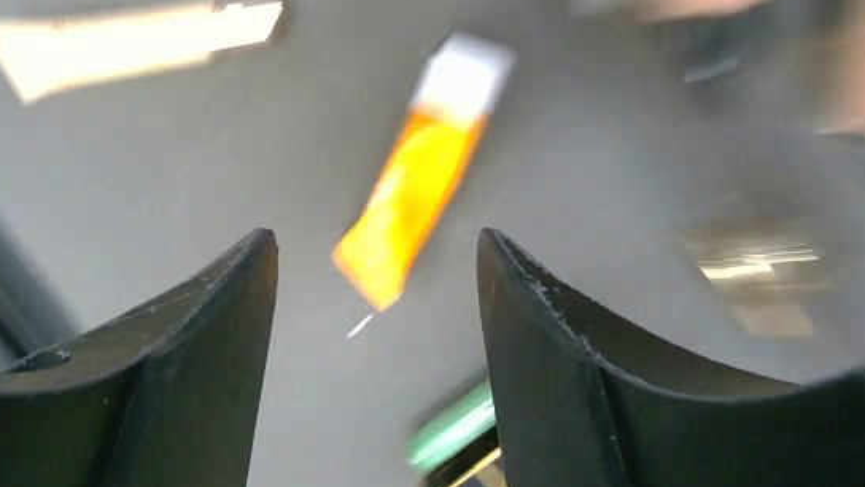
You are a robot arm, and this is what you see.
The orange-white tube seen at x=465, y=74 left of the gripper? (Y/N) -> N
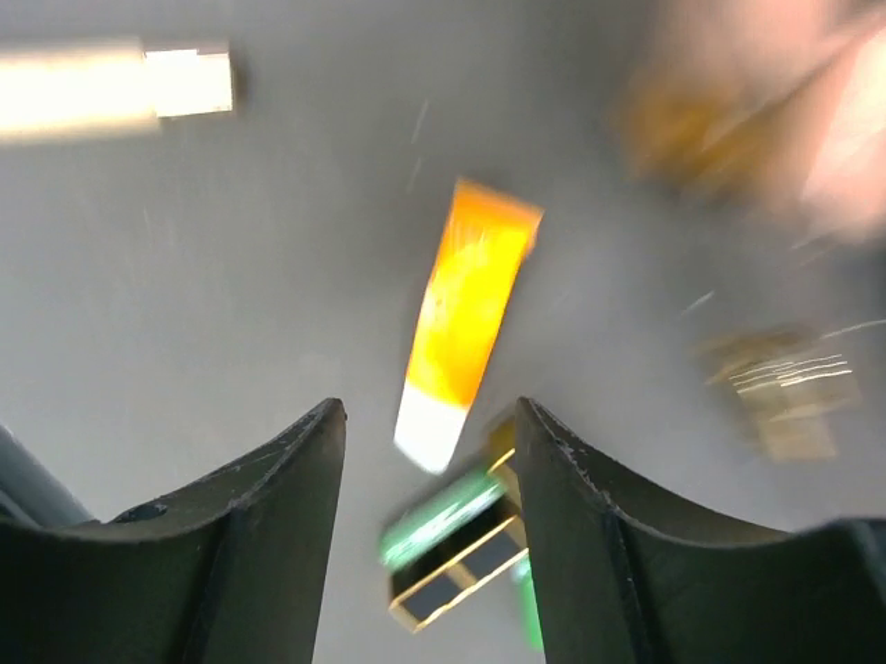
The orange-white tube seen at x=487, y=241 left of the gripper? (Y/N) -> N
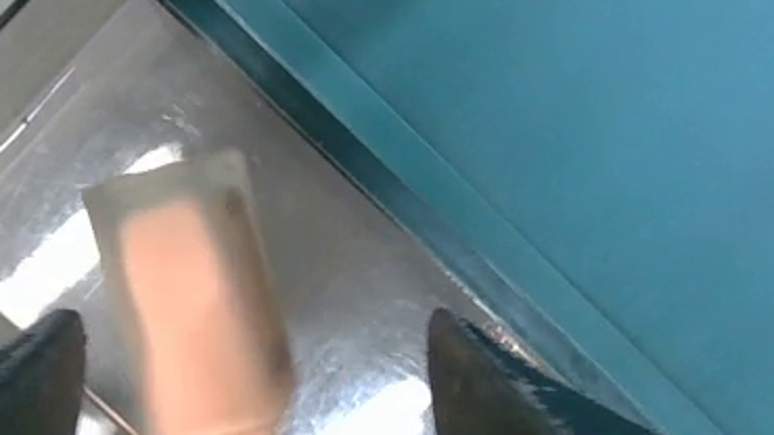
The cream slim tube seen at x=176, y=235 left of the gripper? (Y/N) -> Y
